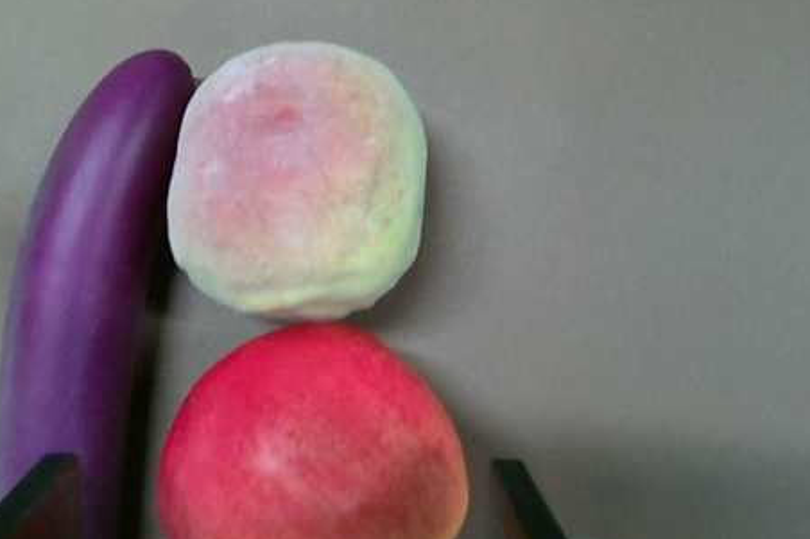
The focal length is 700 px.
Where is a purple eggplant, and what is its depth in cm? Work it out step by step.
Position in the image: (74, 316)
Edges: (5, 334), (136, 354)
Size in the image = sqrt((136 - 5)**2 + (354 - 334)**2) = 133 px
True size ~ 3.9 cm
Depth = focal length * true size / size in the image = 700 * 3.9 / 133 = 20.5 cm
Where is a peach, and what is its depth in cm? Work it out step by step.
Position in the image: (301, 154)
Edges: (297, 43), (297, 319)
Size in the image = 319 - 43 = 276 px
True size ~ 7.1 cm
Depth = focal length * true size / size in the image = 700 * 7.1 / 276 = 18.0 cm
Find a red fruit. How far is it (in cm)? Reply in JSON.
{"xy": [314, 482], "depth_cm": 15.5}
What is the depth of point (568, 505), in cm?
20.9
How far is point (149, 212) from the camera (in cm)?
21.3
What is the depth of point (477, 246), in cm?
22.5
